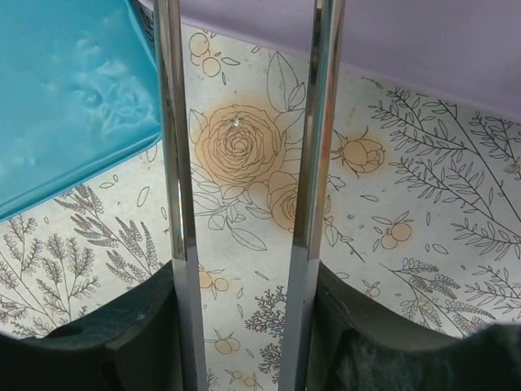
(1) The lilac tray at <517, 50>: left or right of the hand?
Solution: right
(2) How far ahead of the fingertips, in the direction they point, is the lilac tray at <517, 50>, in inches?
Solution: 2.6in
